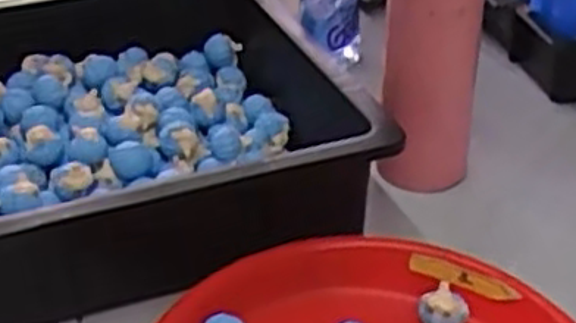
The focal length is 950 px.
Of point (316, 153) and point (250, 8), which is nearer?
point (316, 153)

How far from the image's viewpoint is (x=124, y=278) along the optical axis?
1.951 ft

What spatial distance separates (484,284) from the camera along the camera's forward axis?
584 millimetres

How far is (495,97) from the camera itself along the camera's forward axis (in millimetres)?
827

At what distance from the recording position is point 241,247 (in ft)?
2.011

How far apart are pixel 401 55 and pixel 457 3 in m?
0.049

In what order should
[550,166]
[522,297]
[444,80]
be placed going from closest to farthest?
[522,297]
[444,80]
[550,166]

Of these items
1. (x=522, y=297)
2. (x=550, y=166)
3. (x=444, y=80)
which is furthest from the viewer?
(x=550, y=166)

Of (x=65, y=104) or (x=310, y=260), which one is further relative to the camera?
(x=65, y=104)

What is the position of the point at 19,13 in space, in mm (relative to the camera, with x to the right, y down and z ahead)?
(-215, -118, 750)

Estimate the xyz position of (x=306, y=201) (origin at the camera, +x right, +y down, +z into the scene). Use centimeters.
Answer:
(1.1, 2.5, 59.8)

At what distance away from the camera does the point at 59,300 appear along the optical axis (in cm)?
58.5

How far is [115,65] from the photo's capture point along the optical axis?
755 mm

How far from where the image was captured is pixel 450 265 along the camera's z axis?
59.1 cm

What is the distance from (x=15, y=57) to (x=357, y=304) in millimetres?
368

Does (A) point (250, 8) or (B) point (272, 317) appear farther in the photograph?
(A) point (250, 8)

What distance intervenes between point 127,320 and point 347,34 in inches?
13.79

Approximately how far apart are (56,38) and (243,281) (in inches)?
12.13

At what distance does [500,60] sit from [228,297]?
1.283ft

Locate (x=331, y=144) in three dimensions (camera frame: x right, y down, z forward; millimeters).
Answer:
(27, -10, 588)

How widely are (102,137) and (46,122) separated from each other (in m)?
0.046

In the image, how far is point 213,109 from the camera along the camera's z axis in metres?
0.720

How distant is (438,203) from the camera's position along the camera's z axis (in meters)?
0.705
